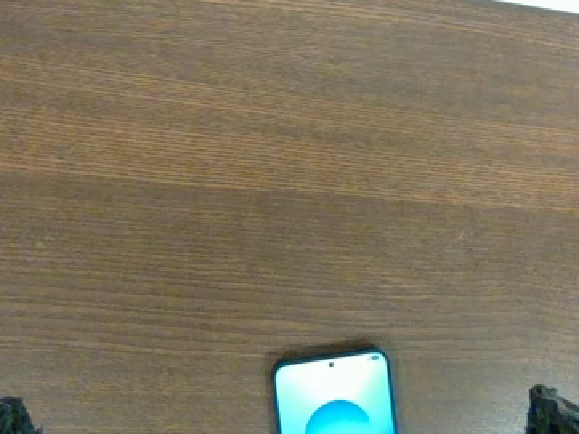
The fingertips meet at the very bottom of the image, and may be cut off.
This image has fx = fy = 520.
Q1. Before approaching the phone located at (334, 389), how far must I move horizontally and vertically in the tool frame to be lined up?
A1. 32 millimetres right, then 156 millimetres down.

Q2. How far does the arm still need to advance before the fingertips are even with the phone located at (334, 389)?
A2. 182 millimetres.

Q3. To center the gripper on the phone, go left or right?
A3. Right.

